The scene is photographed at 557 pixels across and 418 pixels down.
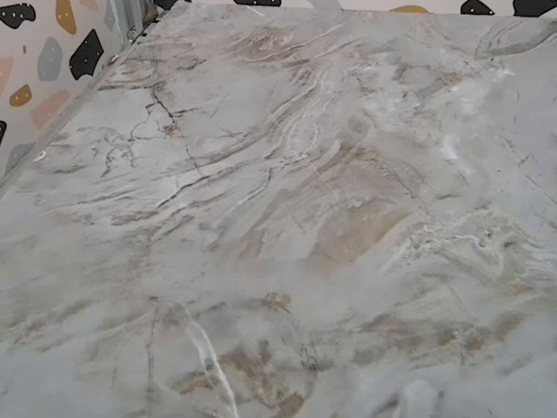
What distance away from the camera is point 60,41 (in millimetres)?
436

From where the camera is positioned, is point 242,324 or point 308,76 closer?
point 242,324

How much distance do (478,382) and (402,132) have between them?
16.1 centimetres

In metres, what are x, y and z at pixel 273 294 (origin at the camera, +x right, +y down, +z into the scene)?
(-0.004, 0.038, 0.247)

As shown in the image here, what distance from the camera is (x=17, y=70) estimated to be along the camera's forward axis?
389 millimetres

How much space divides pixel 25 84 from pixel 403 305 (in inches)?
13.38

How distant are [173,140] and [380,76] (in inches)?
6.38

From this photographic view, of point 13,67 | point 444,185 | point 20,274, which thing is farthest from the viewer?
point 13,67

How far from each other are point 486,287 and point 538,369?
0.129 feet

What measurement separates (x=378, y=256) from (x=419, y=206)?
43 mm

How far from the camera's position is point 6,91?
381 millimetres

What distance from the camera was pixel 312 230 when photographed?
0.909 ft

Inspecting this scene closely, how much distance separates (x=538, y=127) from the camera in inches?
13.31

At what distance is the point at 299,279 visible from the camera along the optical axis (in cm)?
25.4

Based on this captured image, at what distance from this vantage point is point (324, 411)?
209mm

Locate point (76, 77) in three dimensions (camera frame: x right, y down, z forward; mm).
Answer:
(-198, -119, 466)

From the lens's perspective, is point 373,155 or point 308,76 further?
point 308,76

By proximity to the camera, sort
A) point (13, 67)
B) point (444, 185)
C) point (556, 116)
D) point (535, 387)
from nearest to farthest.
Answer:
point (535, 387), point (444, 185), point (556, 116), point (13, 67)

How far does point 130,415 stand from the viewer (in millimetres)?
206

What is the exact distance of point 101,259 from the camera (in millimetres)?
264

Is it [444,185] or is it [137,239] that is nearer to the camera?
[137,239]

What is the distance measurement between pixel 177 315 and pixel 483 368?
0.131 metres

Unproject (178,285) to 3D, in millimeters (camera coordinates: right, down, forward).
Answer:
(-51, 36, 252)
